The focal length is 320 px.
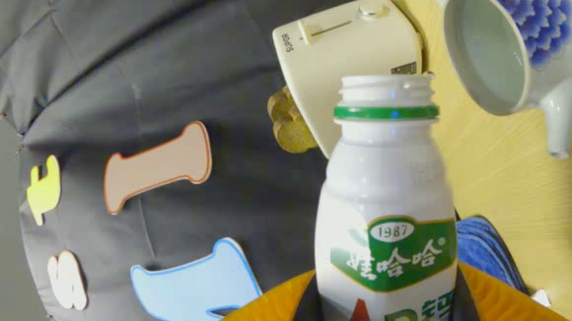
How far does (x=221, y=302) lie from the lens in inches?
24.44

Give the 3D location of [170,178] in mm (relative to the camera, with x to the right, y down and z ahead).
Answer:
(-271, 51, 698)

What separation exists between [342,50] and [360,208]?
28.7 centimetres

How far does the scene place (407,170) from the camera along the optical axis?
0.099 metres

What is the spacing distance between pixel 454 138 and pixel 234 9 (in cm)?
51.4

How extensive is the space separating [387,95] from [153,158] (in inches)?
28.79

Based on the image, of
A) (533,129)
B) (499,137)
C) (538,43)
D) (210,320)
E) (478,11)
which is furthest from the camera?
(210,320)

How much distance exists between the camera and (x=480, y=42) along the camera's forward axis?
14.4 cm

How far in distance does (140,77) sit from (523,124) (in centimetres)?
88.5

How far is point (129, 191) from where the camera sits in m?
0.731

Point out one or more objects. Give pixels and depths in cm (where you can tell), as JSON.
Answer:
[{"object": "white teapot", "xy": [536, 36], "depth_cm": 8.7}, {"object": "white water bottle", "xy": [387, 238]}]

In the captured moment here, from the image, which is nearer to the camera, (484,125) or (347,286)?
(347,286)

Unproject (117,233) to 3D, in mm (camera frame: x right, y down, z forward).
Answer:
(-471, 226, 753)

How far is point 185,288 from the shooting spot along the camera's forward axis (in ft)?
2.153

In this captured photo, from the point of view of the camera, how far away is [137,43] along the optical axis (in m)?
0.738

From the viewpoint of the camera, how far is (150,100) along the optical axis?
0.820 meters

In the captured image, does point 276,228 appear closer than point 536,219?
No

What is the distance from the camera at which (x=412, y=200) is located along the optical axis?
0.321ft
